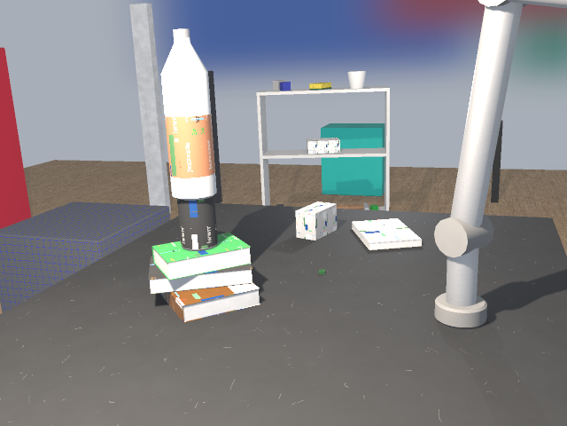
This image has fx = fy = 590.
The book seen at 385,234 lies at roughly 58.7 in from the camera.
The camera sees the bottle seen at 188,121 at a depth of 42.7 in.
The 3D distance between the can seen at 198,223 and the book seen at 385,234 comes to 21.6 in.
The distance from the camera to the can seen at 198,223 is 45.1 in.
The distance between the lens and pixel 151,332 is 41.4 in.
Looking through the camera, pixel 204,300 is about 43.1 in away.
Measured in 3D, the distance from pixel 219,280 to the bottle seen at 188,121 is 12.3 in.
Of the two, pixel 479,161 and pixel 219,280, the one nearest the camera is pixel 479,161.
